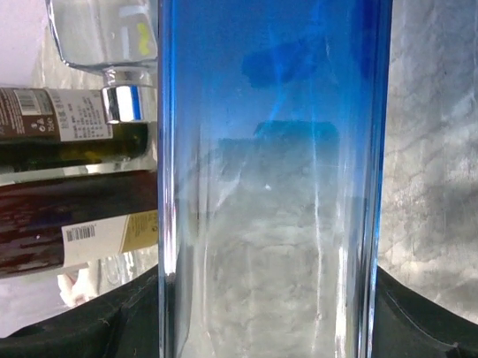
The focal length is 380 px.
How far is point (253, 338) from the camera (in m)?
0.11
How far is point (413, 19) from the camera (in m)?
0.17
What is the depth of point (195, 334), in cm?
10.8
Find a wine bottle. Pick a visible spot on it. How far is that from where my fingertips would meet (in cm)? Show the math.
Where the fingertips would meet: pixel (271, 258), depth: about 14.9 cm
Wine bottle: pixel (20, 229), depth: about 28.3 cm
Ahead = object depth - fingertip depth = 28.3 - 14.9 = 13.4 cm
Right of the fingertips: about -19.2 cm
Down from the fingertips: about -0.5 cm
Distance = sqrt(ahead^2 + right^2 + down^2) = sqrt(13.4^2 + (-19.2)^2 + (-0.5)^2) = 23.4 cm
